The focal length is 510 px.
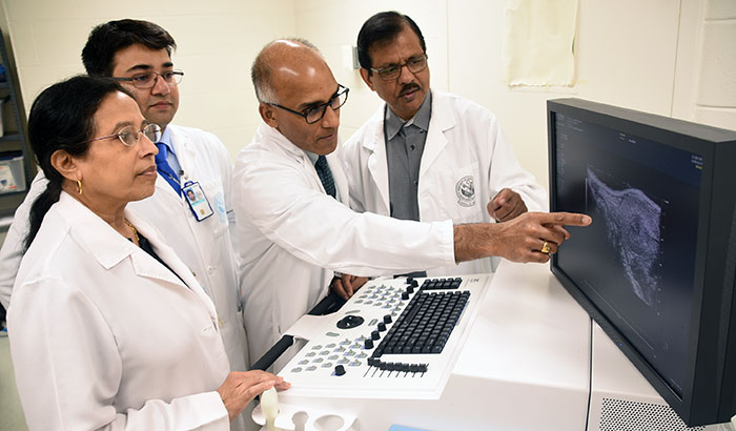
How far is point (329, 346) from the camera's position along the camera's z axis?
1119 millimetres

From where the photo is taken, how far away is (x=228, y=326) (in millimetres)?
1614

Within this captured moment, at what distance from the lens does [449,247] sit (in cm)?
115

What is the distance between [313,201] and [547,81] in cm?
123

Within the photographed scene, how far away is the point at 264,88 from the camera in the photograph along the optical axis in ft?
4.54

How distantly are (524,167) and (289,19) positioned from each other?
2370 millimetres

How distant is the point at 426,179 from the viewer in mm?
1781

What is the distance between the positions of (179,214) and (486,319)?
969 mm

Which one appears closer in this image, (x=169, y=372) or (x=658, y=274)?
(x=658, y=274)

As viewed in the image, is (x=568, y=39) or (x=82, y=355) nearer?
(x=82, y=355)

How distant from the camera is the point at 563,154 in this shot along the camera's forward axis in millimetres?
1099

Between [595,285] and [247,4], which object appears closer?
[595,285]

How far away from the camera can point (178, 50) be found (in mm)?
3422

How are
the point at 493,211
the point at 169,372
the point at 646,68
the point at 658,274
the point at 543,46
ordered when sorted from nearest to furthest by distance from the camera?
the point at 658,274 < the point at 169,372 < the point at 493,211 < the point at 646,68 < the point at 543,46

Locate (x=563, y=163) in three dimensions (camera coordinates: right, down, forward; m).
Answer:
(0.42, -0.11, 1.11)

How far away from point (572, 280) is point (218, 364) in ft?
2.59

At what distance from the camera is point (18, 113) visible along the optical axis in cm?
353

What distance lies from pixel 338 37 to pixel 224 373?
8.75 feet

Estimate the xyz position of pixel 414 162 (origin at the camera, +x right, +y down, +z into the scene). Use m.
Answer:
(0.17, -0.19, 1.84)

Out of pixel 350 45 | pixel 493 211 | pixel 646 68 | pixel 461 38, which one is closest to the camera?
pixel 493 211

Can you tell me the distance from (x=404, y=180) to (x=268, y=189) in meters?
0.64

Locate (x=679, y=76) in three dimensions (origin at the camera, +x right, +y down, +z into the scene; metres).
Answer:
(0.97, -0.43, 1.60)

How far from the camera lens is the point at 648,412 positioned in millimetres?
762
